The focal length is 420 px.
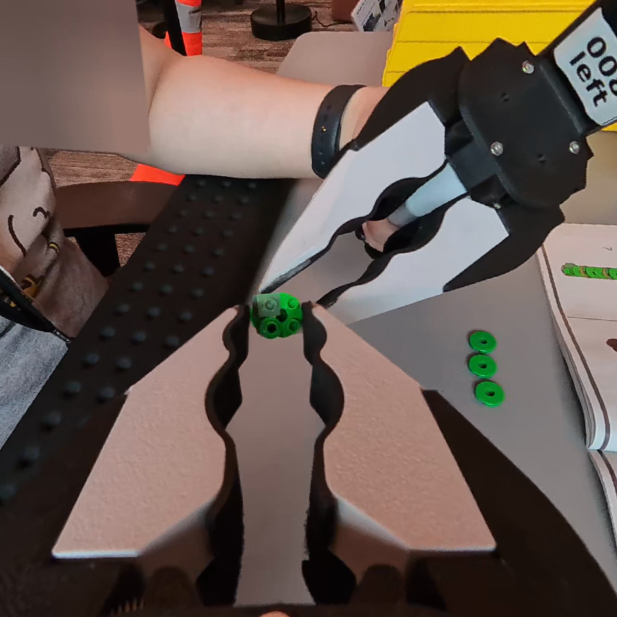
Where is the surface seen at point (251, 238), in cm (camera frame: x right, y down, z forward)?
(-4.5, -5.2, 32.9)

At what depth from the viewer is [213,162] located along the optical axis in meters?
0.358

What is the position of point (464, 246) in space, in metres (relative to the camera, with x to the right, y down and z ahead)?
(0.064, -0.024, 0.181)

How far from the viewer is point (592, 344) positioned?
0.271 meters

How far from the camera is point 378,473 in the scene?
74 mm

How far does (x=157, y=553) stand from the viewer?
0.059 meters

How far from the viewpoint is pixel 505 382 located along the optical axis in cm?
26.0

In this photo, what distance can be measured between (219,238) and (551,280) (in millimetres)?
243

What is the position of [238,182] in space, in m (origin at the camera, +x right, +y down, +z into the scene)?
(-0.062, -0.107, 0.375)

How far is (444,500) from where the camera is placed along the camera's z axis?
0.230ft

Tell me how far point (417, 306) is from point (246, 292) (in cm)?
12.2

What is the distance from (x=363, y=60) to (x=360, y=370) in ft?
1.949

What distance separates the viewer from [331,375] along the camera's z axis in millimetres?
100

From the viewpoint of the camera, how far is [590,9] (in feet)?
0.572

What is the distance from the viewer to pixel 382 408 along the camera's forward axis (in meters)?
0.090

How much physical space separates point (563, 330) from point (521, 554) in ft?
0.839

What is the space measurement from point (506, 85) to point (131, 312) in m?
0.239
